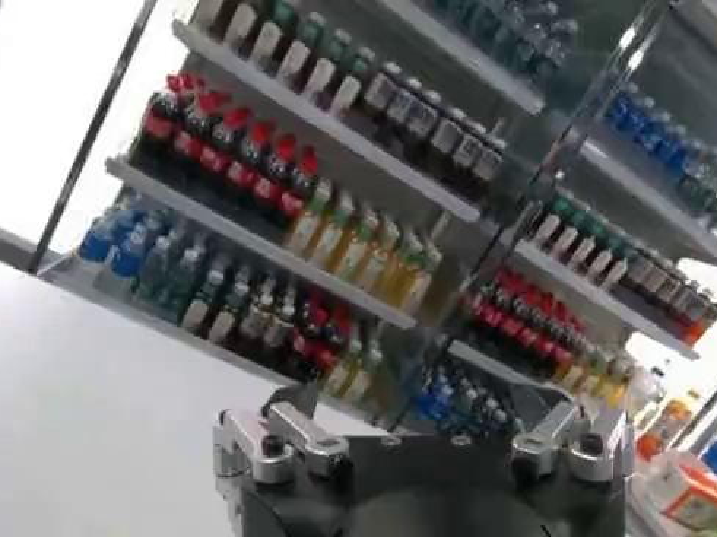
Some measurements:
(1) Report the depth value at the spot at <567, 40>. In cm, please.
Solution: 131.2 centimeters
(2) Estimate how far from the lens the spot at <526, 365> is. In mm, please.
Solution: 1526 millimeters
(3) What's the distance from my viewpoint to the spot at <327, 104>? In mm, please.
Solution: 1262 millimeters
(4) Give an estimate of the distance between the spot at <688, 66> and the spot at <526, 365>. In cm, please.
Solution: 108.3 centimeters
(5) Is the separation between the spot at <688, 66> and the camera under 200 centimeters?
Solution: yes
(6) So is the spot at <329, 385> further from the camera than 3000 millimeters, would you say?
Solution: no
